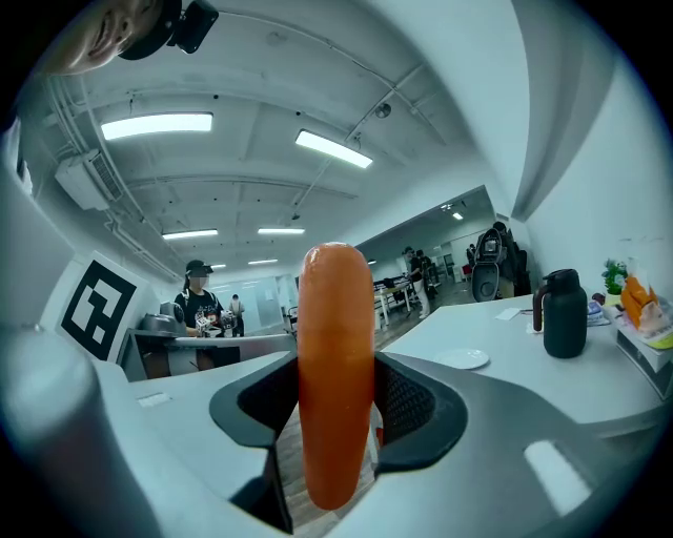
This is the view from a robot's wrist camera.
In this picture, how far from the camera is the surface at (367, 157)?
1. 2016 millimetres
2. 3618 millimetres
1
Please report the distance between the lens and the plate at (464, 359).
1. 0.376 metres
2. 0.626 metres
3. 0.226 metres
1
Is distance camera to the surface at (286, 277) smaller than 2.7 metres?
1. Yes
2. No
2
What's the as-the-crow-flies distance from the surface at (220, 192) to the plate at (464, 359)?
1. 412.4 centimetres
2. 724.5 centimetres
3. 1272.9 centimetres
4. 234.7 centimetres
1
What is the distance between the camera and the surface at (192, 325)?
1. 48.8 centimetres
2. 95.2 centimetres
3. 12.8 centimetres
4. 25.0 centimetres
2
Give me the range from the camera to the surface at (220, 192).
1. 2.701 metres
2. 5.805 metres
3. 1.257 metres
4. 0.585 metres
1
